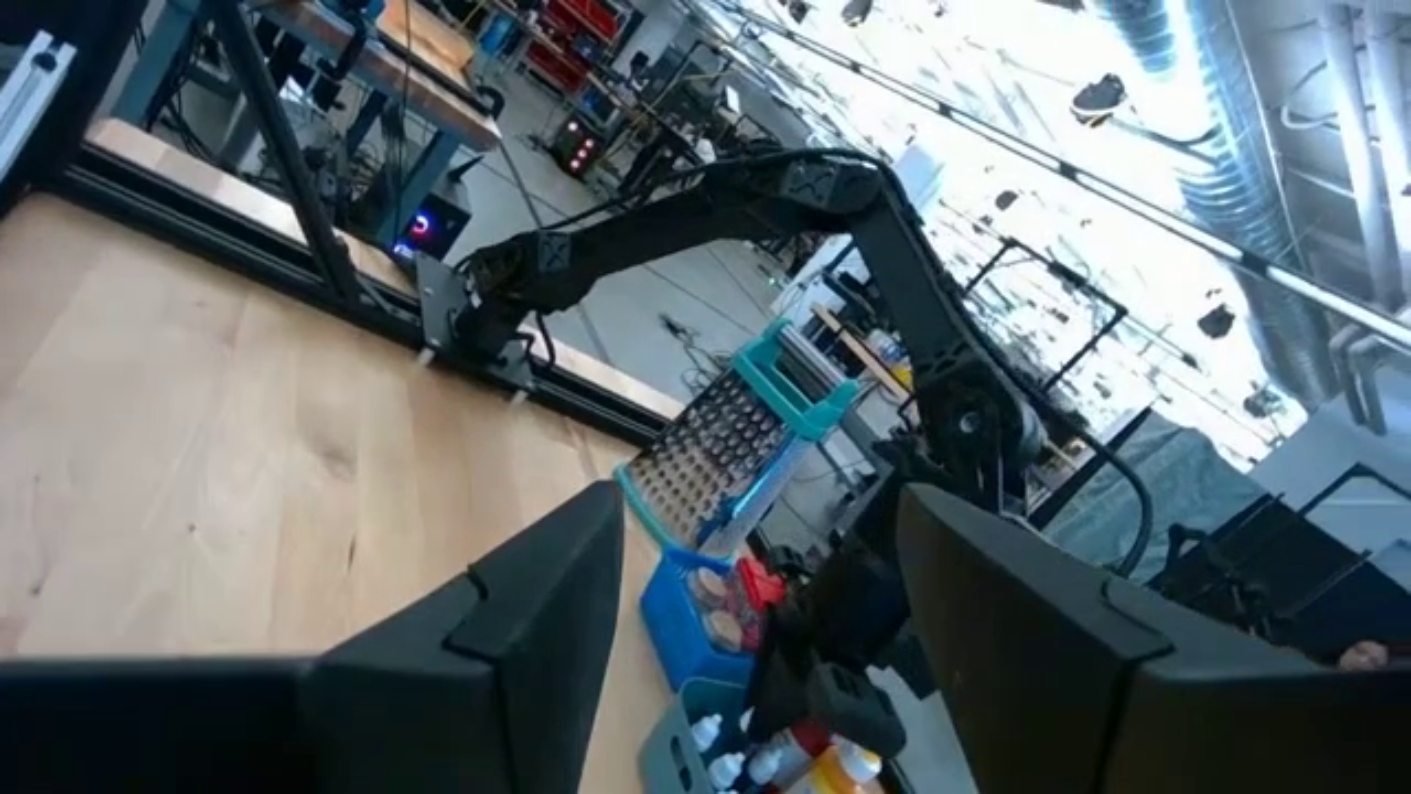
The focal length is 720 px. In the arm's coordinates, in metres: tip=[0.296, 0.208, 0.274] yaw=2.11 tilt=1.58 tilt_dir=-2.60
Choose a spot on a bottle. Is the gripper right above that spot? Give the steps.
Bottle: at (708, 726)
Going straight down, the gripper lands: below the picture
Error right in the picture: about 0.181 m
Error up in the picture: about 0.274 m
Picture right, in the arm's axes = (cos(yaw), sin(yaw)) = (cos(2.11), sin(2.11)) = (-0.513, 0.858)
Picture up, in the arm's axes = (-sin(yaw), cos(yaw)) = (-0.858, -0.513)
Move = error right * picture right + error up * picture up = 0.181 * (-0.513, 0.858) + 0.274 * (-0.858, -0.513) = (-0.328, 0.015) m
Goal = tip + move = (0.296, 0.208) + (-0.328, 0.015) = (-0.032, 0.223) m
Distance to move = sqrt((-0.328)^2 + 0.015^2) = 0.328 m
Lined up (within 0.02 m)? 0.328 >= 0.02, so no
